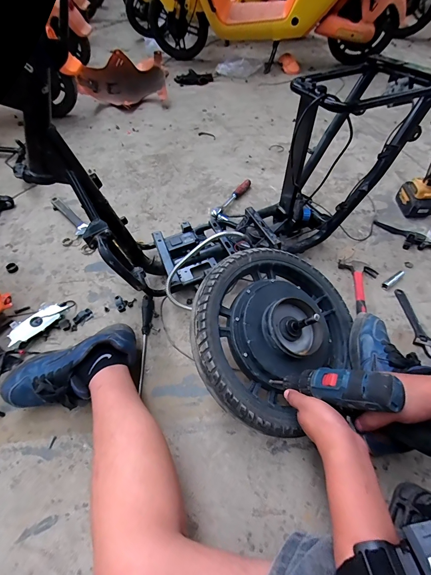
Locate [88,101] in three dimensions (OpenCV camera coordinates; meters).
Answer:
(-0.678, -0.997, 1.556)

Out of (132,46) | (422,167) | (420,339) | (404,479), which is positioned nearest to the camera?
(404,479)

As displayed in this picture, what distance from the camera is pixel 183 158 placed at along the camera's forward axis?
3.986 feet

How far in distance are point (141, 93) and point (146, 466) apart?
176.9 cm

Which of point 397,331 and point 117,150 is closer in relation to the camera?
point 397,331

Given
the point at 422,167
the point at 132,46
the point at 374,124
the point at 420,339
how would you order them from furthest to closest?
the point at 132,46
the point at 374,124
the point at 422,167
the point at 420,339

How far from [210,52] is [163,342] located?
84.25 inches

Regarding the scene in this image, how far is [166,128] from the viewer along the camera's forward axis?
4.494 feet

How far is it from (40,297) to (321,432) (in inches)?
30.75

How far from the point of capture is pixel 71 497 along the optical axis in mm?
533

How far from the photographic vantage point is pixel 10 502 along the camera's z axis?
53.0cm

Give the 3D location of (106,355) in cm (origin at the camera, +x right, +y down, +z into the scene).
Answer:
(-22.4, 14.0, 59.7)

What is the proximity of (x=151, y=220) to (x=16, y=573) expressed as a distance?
34.54 inches

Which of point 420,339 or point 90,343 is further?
point 420,339

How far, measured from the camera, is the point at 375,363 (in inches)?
21.66

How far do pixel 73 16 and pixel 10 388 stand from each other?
6.536ft

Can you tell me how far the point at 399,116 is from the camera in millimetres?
1334

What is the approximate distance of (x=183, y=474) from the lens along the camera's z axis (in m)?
0.549

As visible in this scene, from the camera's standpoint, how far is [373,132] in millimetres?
1335

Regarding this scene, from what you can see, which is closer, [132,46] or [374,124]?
[374,124]

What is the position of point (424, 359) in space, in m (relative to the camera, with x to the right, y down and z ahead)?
(0.485, 0.167, 0.676)

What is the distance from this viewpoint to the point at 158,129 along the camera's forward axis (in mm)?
1370

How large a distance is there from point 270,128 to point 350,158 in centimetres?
40.5
